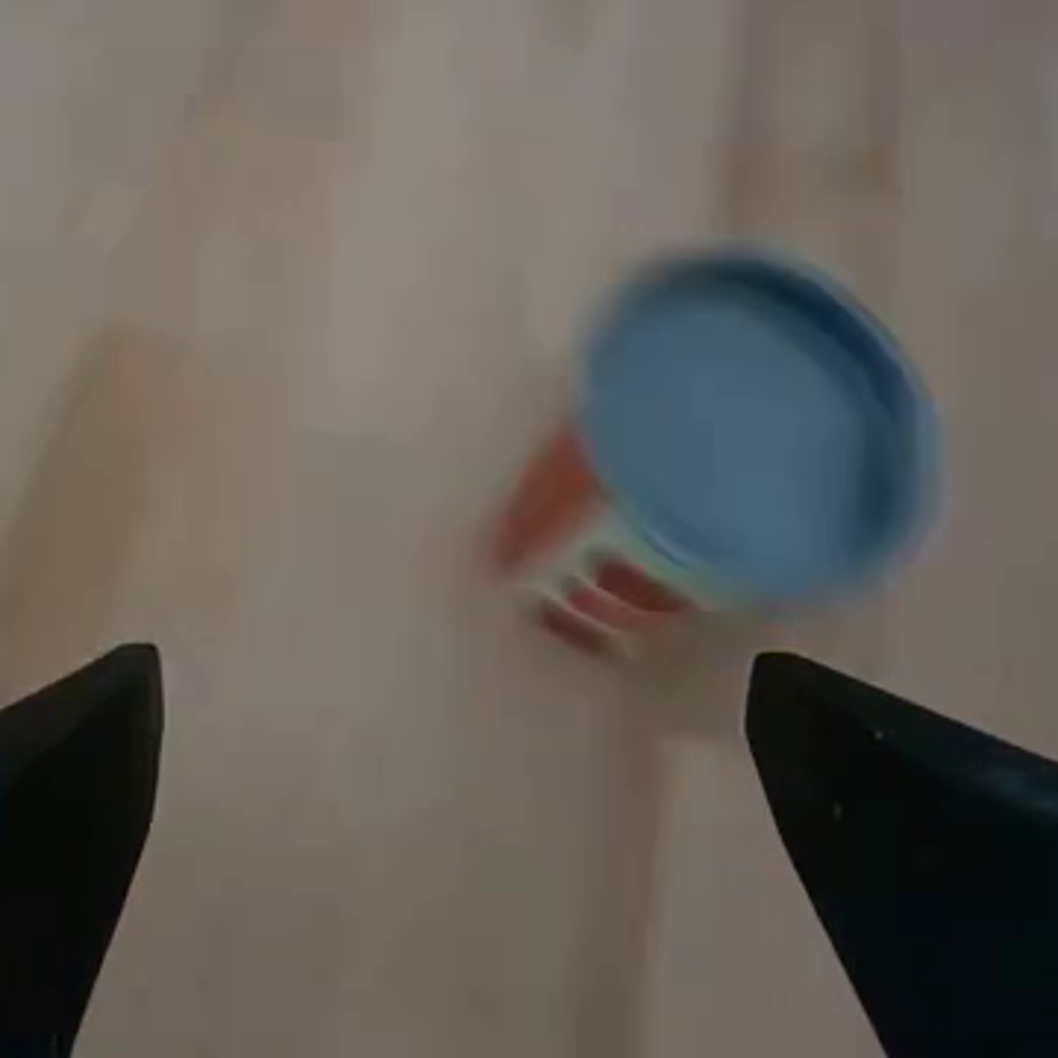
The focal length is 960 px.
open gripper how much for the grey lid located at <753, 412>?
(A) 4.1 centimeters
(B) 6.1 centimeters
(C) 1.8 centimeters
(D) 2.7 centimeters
(B) 6.1 centimeters
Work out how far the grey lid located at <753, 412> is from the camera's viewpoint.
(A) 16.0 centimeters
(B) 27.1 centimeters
(A) 16.0 centimeters
